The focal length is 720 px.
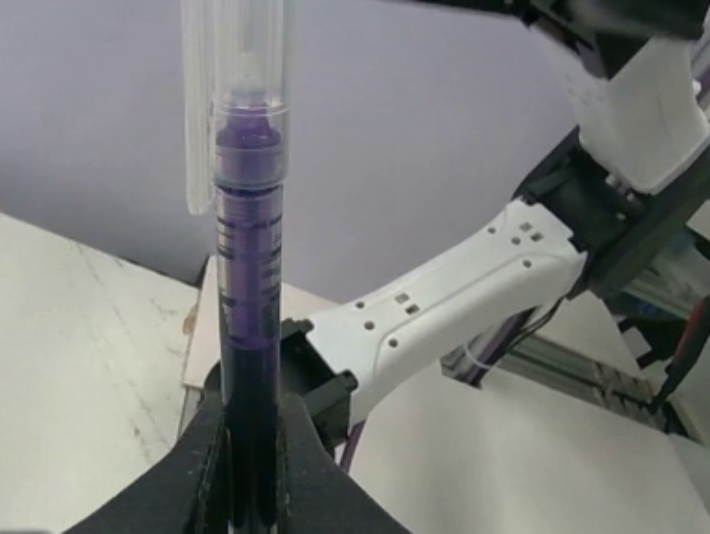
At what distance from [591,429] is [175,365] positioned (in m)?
0.507

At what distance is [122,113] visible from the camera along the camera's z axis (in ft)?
2.132

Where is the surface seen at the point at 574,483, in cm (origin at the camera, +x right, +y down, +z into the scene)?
(22.6, 22.3, 74.3)

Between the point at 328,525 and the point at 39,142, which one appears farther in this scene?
the point at 39,142

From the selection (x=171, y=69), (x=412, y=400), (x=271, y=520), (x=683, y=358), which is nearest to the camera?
(x=271, y=520)

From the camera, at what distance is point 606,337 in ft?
3.572

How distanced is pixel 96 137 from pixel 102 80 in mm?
54

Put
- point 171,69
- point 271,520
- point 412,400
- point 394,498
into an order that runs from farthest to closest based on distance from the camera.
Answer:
point 412,400 > point 171,69 > point 394,498 > point 271,520

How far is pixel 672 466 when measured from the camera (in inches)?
34.43

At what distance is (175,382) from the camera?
579 millimetres

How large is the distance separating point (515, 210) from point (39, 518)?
372mm

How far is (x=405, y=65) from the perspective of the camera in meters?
0.648

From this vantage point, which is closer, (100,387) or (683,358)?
(100,387)

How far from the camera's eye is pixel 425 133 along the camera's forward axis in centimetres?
68.3

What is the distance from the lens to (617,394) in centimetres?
95.6

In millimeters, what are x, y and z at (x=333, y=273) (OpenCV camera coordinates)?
(-23, 8, 754)

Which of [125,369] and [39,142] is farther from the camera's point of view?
[39,142]

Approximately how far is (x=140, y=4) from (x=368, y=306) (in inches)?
13.55

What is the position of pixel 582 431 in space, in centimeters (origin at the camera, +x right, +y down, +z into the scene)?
(25.8, 18.9, 83.0)

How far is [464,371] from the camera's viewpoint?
787 millimetres

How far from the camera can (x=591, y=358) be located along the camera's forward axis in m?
1.008

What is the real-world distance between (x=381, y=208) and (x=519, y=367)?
0.292m

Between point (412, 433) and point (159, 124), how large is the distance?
37.2 cm
